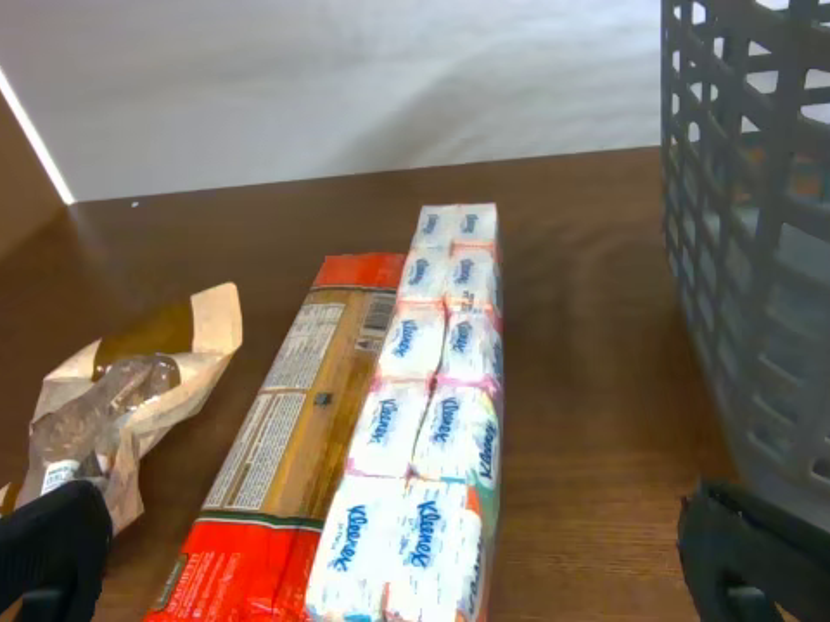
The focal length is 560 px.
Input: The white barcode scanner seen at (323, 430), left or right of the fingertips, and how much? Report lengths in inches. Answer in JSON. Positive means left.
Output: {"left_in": null}
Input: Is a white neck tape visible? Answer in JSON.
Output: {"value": false}
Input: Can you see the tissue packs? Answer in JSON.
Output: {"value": true}
